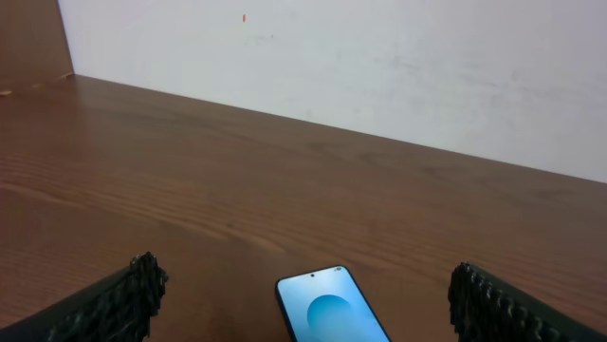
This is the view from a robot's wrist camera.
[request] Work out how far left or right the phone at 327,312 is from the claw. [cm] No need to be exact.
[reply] 2 centimeters right
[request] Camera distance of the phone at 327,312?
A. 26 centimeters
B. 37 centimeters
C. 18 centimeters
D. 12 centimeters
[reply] A.
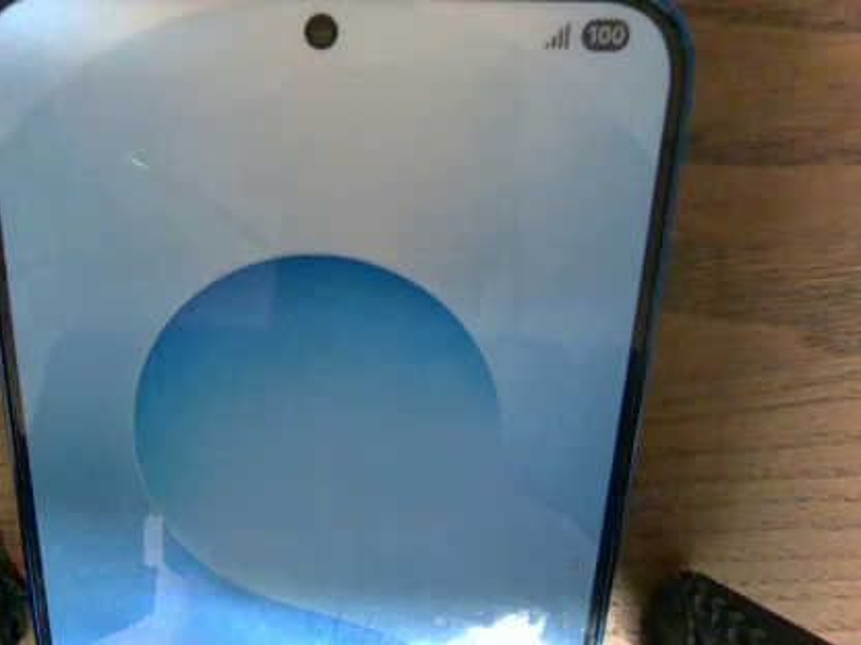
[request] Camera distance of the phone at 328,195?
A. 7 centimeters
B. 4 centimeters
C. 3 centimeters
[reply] A.
